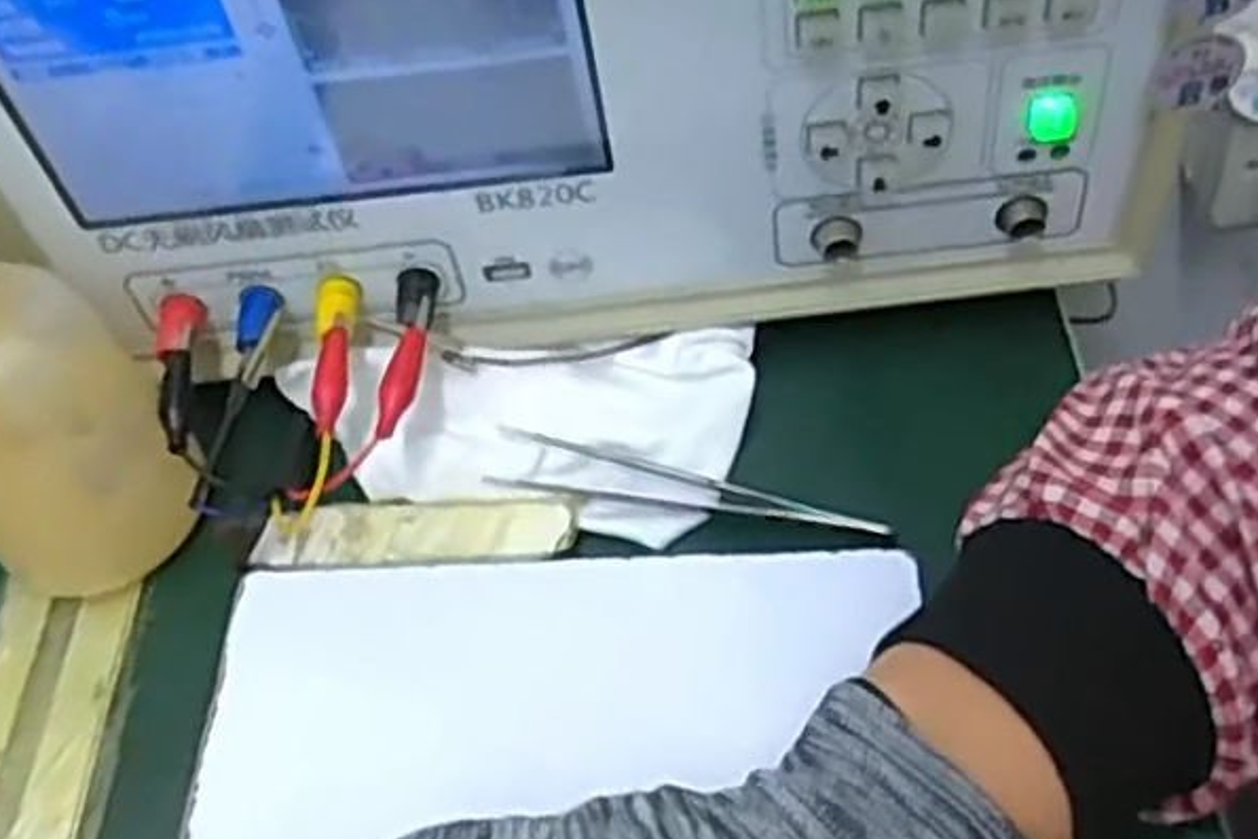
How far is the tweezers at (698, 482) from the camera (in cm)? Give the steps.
Opposite edges: (510, 427), (883, 541)
True span across the line of sight ≈ 11.8 cm
Apparent span = √((883 − 510)² + (541 − 427)²) = 390 px
Focal length ≈ 1280 px
Distance = focal length × true span ÷ apparent span = 1280 × 11.8 ÷ 390 = 38.7 cm
